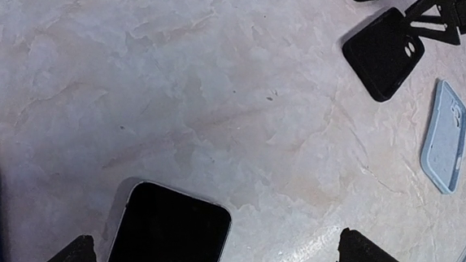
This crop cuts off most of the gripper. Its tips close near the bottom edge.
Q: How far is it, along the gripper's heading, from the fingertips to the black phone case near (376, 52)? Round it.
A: Approx. 0.22 m.
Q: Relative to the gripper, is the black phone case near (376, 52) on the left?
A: No.
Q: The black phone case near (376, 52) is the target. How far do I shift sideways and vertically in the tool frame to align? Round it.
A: 0.18 m to the right, 0.02 m up.
